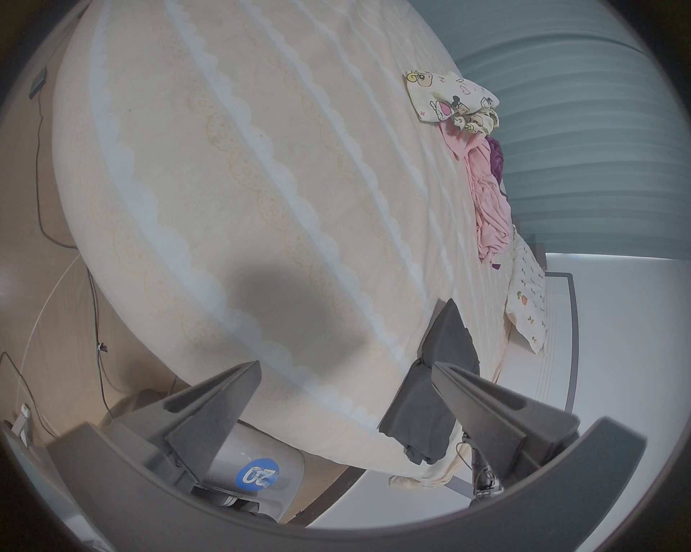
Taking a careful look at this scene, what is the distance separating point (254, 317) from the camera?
0.334ft

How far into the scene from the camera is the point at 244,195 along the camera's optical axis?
0.10 m

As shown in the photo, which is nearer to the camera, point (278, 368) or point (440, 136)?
point (278, 368)

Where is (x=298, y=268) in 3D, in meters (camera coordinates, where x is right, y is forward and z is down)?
(-0.030, 0.119, -0.005)

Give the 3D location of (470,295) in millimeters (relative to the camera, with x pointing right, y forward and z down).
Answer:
(262, 344, 40)

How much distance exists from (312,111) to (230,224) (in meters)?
0.11

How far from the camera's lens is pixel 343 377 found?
0.15 m

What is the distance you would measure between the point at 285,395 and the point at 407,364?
15.1 centimetres

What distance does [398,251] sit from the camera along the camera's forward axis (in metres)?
0.19

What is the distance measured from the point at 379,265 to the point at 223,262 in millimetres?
125

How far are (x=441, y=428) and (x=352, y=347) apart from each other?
0.986 ft

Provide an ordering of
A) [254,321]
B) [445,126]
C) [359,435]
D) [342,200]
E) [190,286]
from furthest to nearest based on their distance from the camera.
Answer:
[445,126] > [359,435] > [342,200] > [254,321] > [190,286]

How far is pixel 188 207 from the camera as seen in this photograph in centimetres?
7.7

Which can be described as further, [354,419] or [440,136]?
[440,136]

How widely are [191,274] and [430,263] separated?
0.784 ft

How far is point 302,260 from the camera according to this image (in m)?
0.12

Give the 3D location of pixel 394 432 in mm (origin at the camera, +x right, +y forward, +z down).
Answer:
(58, 173, 182)

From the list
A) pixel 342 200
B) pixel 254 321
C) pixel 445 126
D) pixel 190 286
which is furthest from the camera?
pixel 445 126

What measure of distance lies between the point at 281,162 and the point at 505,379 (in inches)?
47.21

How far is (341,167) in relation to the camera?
0.14 metres

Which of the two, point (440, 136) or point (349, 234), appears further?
point (440, 136)

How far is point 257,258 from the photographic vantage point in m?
0.10

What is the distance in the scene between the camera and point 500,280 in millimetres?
606
